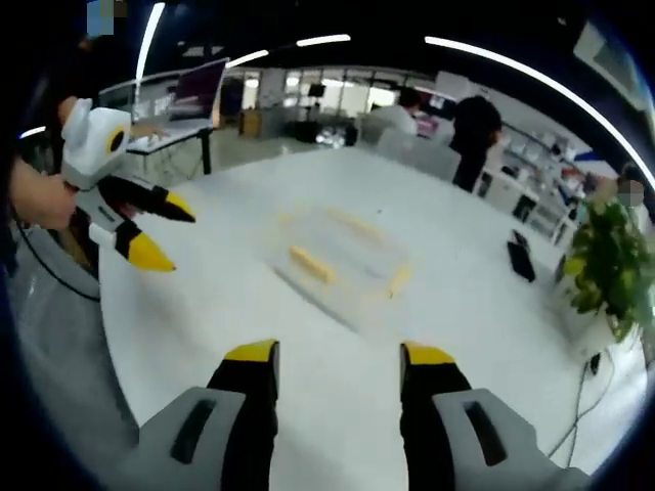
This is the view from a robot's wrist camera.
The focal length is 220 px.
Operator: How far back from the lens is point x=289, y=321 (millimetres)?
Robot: 245 millimetres from the camera.
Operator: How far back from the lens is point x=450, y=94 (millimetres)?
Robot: 3749 millimetres from the camera.
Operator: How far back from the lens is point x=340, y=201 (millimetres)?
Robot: 519 millimetres from the camera.
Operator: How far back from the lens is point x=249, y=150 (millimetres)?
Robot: 3574 millimetres from the camera.
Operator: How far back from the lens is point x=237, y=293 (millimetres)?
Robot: 264 millimetres from the camera.
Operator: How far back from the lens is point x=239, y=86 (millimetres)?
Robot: 4016 millimetres from the camera.
